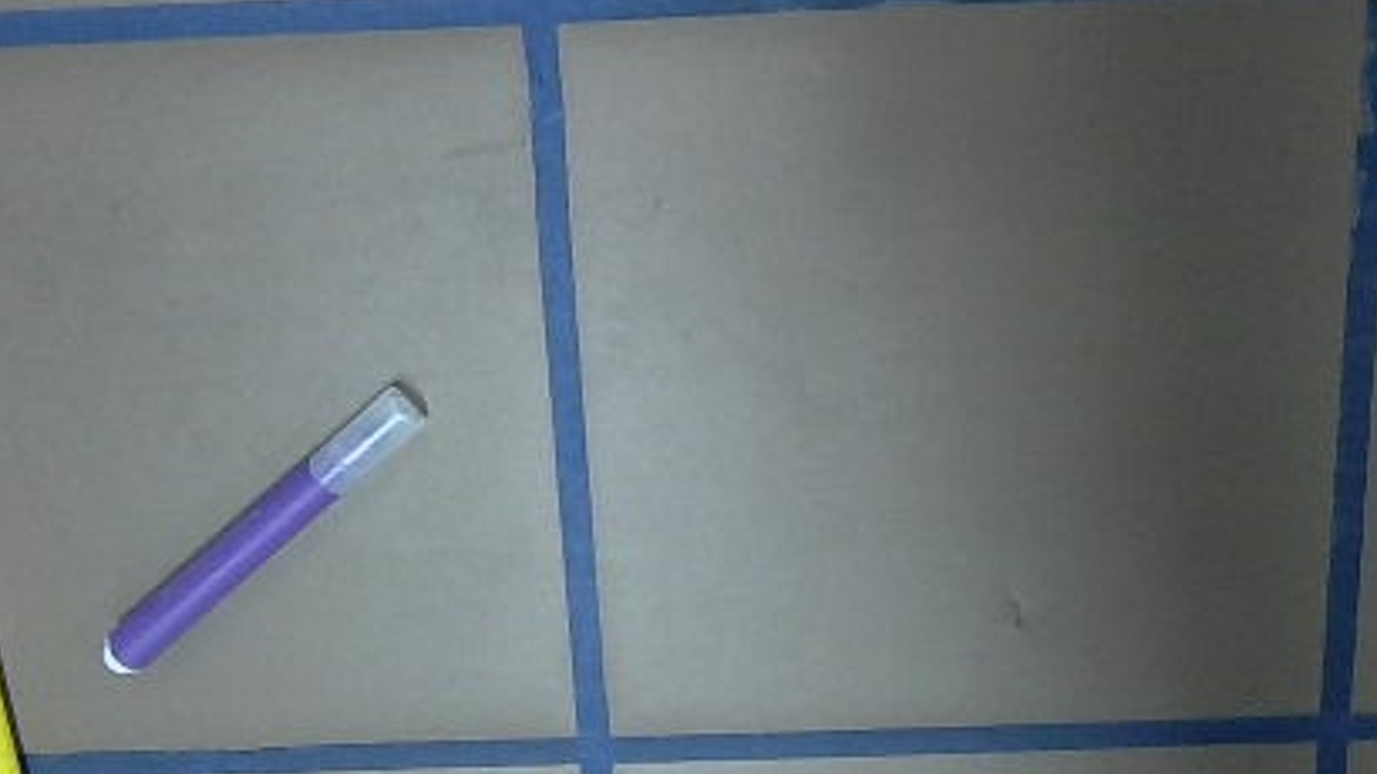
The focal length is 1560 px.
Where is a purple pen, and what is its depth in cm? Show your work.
Pixel: (311, 486)
Opposite edges: (106, 665), (411, 400)
Apparent size = √((411 - 106)² + (665 - 400)²) = 404 px
Real size ≈ 13.5 cm
Depth = focal length · real size / apparent size = 1560 · 13.5 / 404 = 52.1 cm
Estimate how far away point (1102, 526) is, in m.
0.488
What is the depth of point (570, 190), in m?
0.464
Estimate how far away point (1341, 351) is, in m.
0.470
